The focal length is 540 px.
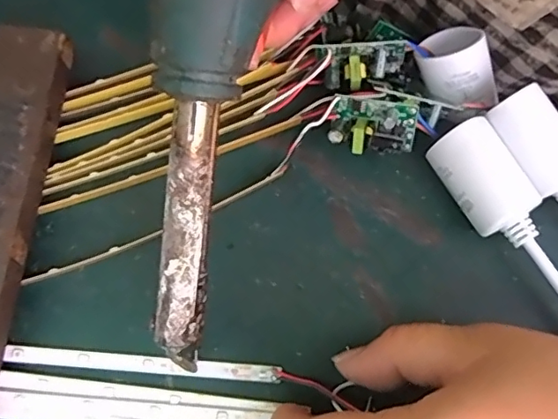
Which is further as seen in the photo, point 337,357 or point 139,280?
point 139,280

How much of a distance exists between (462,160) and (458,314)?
6.2cm

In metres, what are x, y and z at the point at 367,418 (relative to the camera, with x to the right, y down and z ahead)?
(0.025, 0.059, 0.151)

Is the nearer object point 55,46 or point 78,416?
point 78,416

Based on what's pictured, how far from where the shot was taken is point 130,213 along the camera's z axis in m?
0.231

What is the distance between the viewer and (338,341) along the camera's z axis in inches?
8.40

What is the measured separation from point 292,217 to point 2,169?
0.115 metres

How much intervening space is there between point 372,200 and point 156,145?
95 millimetres

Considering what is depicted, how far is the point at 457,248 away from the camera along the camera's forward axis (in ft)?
0.743

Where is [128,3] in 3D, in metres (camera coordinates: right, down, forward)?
(-0.072, -0.098, 0.262)

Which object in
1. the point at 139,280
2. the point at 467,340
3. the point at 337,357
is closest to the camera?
the point at 467,340

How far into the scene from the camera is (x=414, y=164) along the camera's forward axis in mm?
237

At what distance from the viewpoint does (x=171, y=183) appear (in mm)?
168

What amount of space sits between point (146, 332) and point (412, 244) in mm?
114

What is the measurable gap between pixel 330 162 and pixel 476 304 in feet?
0.281

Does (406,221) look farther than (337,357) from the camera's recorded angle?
Yes

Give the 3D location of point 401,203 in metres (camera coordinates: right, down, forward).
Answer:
(0.053, -0.003, 0.232)

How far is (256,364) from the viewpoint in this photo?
8.26 inches

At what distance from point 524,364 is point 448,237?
8.5 centimetres

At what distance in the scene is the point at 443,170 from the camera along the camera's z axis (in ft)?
0.724

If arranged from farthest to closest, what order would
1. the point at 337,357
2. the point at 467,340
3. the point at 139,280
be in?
1. the point at 139,280
2. the point at 337,357
3. the point at 467,340

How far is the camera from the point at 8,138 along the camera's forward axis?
216 millimetres

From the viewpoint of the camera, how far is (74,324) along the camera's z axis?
21.5cm
